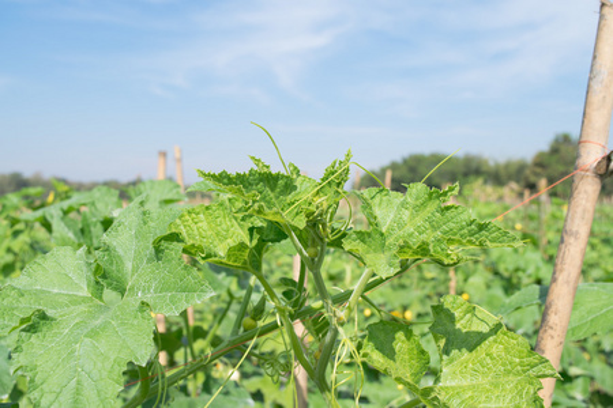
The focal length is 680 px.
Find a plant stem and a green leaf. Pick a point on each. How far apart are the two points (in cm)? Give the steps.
Plant stem: at (288, 327), depth ~ 69.4 cm
Green leaf: at (418, 229), depth ~ 66.9 cm
Difference in the image plane ~ 16.5 cm
Depth difference = 69.4 - 66.9 = 2.5 cm
Total distance = sqrt(difference in the image plane**2 + depth difference**2) = sqrt(16.5**2 + 2.5**2) = 16.7 cm
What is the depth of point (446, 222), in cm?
65.8
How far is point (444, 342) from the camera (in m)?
0.712
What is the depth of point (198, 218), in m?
0.692
